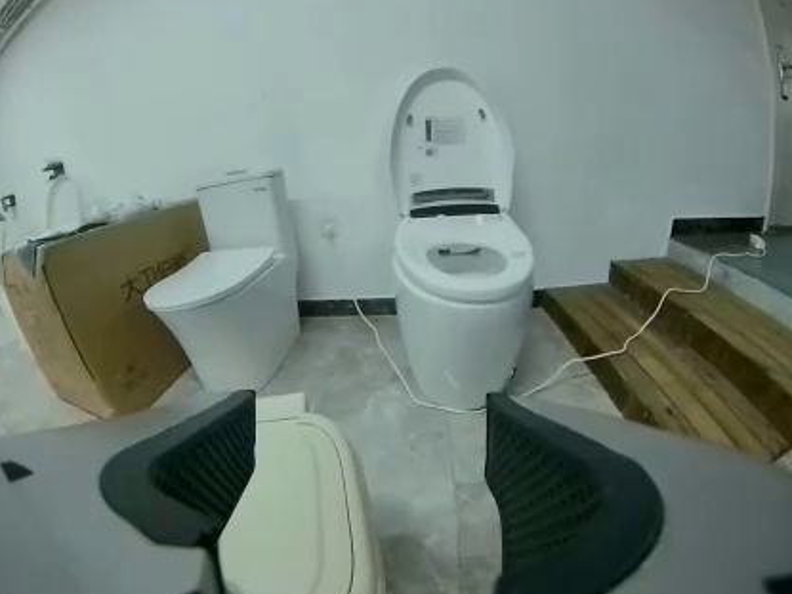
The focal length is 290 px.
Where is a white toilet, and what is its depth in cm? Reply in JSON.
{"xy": [464, 264], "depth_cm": 92.7}
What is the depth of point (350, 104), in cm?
104.5
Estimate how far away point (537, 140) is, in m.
0.986
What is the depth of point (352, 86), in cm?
102.2
